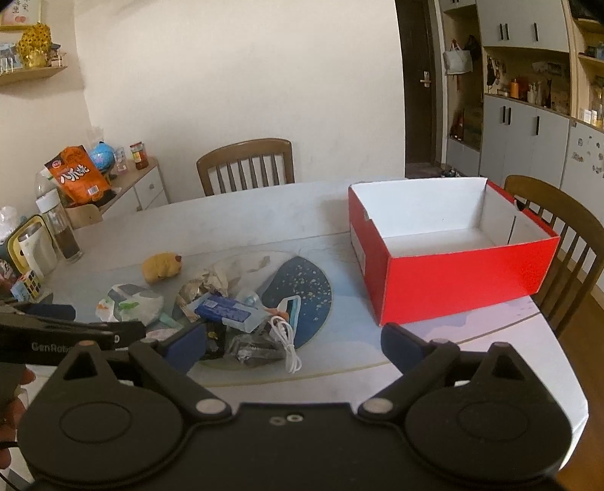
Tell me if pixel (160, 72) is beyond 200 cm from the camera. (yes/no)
no
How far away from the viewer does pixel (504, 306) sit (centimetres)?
32.7 cm
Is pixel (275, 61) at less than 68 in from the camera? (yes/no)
yes
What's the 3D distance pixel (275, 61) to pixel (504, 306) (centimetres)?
128.8 cm
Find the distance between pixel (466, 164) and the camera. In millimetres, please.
2487 mm
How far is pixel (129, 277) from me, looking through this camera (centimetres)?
49.0 cm
